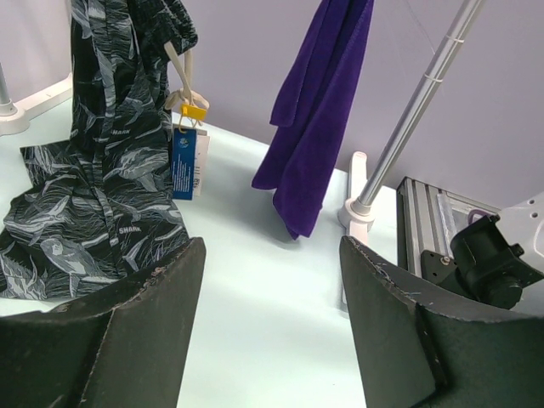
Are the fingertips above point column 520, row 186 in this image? No.
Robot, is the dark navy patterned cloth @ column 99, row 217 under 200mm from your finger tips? no
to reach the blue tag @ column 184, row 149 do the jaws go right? no
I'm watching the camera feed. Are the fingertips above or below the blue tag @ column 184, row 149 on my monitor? In the photo, the fingertips are below the blue tag @ column 184, row 149.
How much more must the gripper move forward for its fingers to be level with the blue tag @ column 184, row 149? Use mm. Still 323mm.
